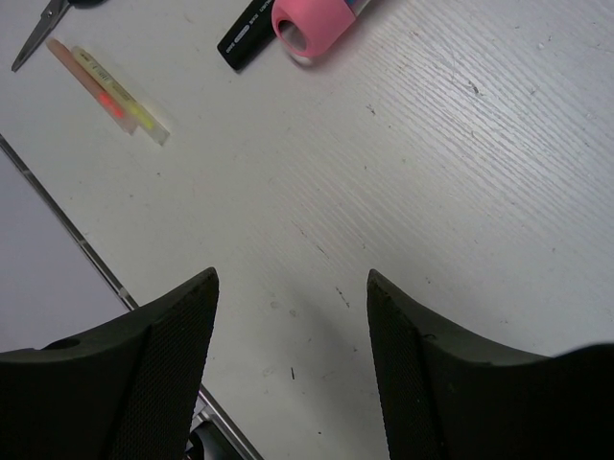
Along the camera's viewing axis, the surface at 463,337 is 8.3 cm out.
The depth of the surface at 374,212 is 24.6 cm.
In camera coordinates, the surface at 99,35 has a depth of 31.3 cm.
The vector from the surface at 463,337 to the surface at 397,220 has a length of 16.3 cm.
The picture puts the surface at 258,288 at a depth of 28.1 cm.
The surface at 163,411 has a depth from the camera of 9.3 cm.
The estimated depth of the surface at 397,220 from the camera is 24.1 cm.
